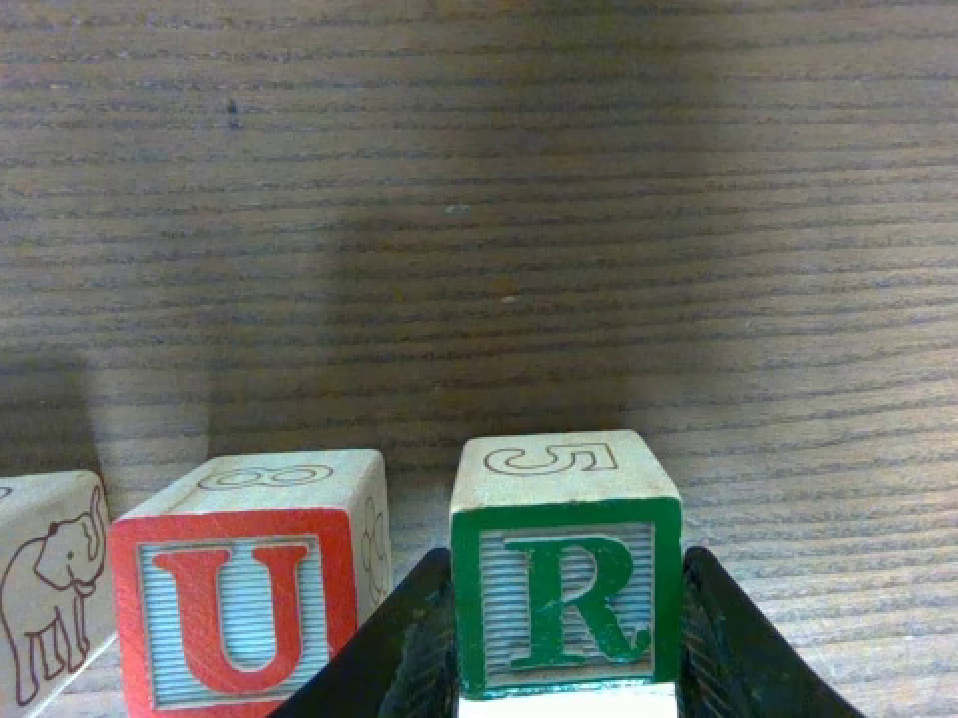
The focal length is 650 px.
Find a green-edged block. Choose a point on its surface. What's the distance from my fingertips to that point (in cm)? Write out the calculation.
Where the fingertips would meet: pixel (549, 588), depth ~ 9.5 cm
Green-edged block: pixel (565, 497), depth ~ 8.2 cm
Ahead = object depth - fingertip depth = 8.2 - 9.5 = -1.3 cm
Right of the fingertips ~ 0.2 cm
Down from the fingertips ~ -1.6 cm
Total distance = sqrt(ahead**2 + right**2 + down**2) = sqrt((-1.3)**2 + 0.2**2 + (-1.6)**2) = 2.1 cm
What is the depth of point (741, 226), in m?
0.12
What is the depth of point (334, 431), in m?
0.11
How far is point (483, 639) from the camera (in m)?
0.08
